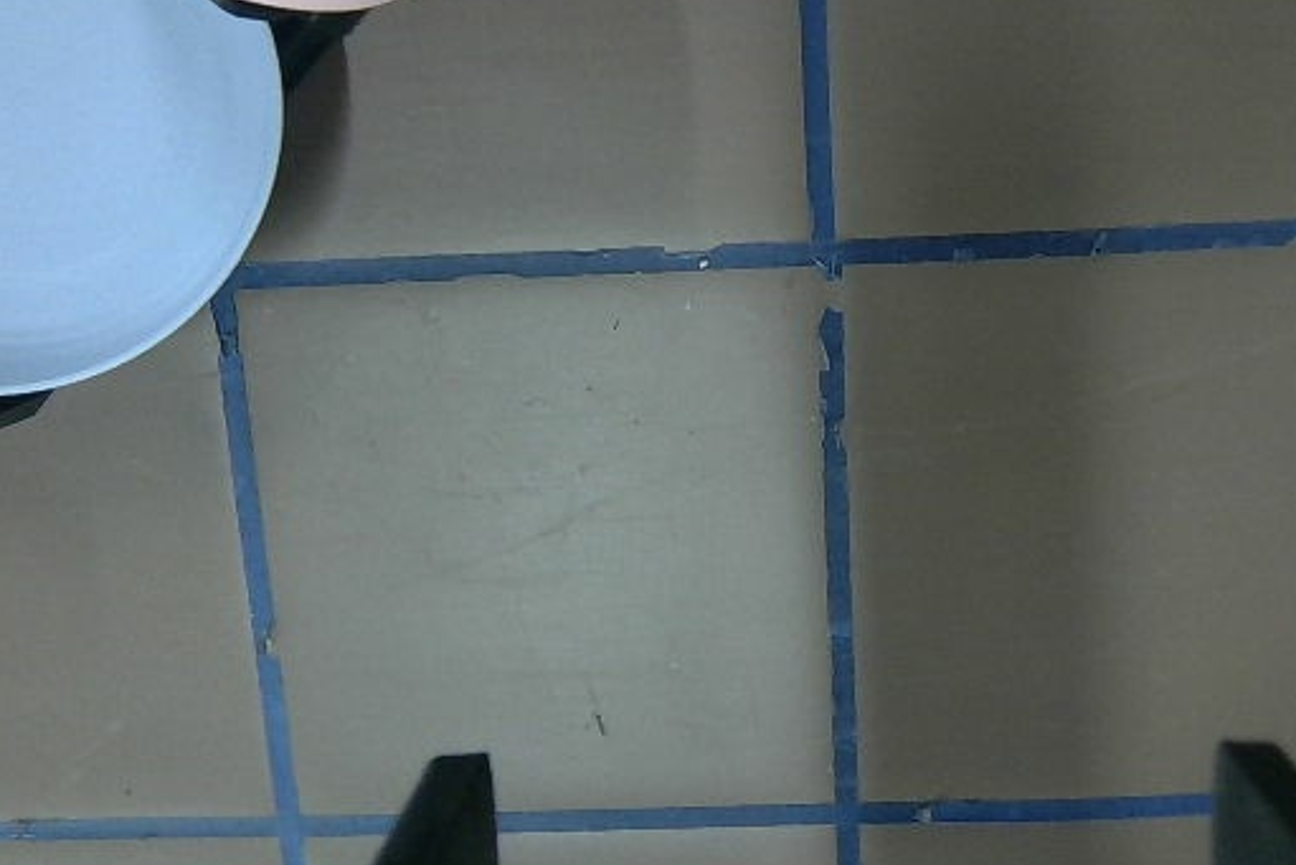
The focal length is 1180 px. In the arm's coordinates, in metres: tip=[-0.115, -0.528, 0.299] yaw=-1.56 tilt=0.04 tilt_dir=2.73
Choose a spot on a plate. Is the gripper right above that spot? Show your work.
Plate: pixel (105, 102)
Where the gripper would land: (800, 385)
Offset right in the image ≈ -0.254 m
Offset up in the image ≈ 0.114 m
Image right, in the arm's axes = (cos(yaw), sin(yaw)) = (cos(-1.56), sin(-1.56)) = (0.011, -1.000)
Image up, in the arm's axes = (-sin(yaw), cos(yaw)) = (1.000, 0.011)
Move = offset right × image right + offset up × image up = -0.254 × (0.011, -1.000) + 0.114 × (1.000, 0.011) = (0.111, 0.255) m
New position = tip + move = (-0.115, -0.528) + (0.111, 0.255) = (-0.004, -0.273) m
Length of the move = √(0.111² + 0.255²) = 0.278 m
Lined up (within 0.02 m)? 0.278 ≥ 0.02, so no
